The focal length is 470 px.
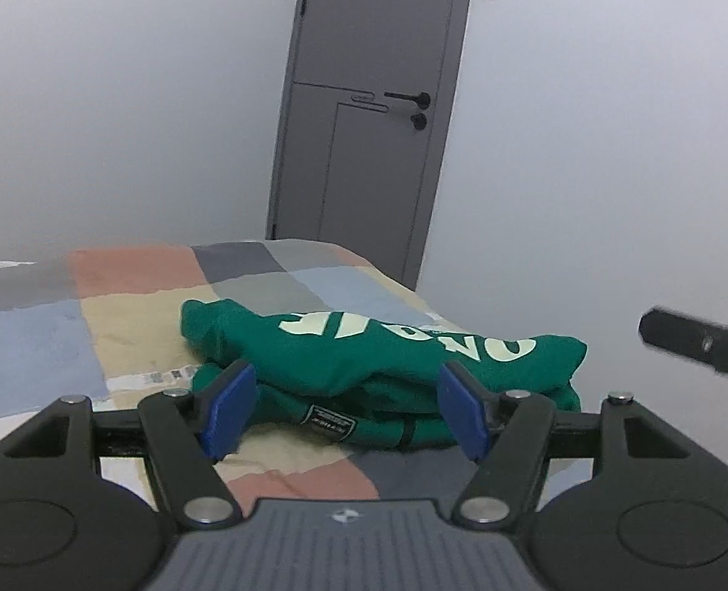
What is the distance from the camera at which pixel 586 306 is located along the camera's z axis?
3.703 feet

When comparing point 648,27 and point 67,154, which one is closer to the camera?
point 648,27

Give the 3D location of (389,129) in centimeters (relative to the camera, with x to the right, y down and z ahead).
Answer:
(9.0, -57.1, 153.7)

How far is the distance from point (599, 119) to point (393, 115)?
73.0 centimetres

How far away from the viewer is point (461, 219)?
4.563 ft

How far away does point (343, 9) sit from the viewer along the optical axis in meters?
1.59

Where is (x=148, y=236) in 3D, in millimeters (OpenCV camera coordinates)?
(-943, -250, 1878)

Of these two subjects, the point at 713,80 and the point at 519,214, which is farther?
the point at 519,214

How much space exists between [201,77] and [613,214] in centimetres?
165.5

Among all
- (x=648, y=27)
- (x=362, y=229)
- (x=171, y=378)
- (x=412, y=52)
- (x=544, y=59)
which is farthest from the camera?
(x=362, y=229)

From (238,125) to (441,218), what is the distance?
1.08 m

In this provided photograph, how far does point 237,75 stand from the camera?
72.26 inches

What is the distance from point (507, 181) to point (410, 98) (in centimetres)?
44.7

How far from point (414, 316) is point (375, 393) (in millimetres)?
341

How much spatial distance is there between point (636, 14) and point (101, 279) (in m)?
1.38

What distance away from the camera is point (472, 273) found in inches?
54.74

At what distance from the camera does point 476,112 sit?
127.7cm

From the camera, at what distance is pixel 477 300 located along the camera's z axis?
1390 mm

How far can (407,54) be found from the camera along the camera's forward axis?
141.4 centimetres

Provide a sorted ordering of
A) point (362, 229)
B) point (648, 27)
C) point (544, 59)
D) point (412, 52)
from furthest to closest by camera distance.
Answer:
1. point (362, 229)
2. point (412, 52)
3. point (544, 59)
4. point (648, 27)

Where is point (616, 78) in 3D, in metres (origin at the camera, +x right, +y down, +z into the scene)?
(0.637, -0.531, 0.947)

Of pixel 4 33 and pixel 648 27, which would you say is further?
pixel 4 33

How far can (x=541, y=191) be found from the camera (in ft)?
3.85
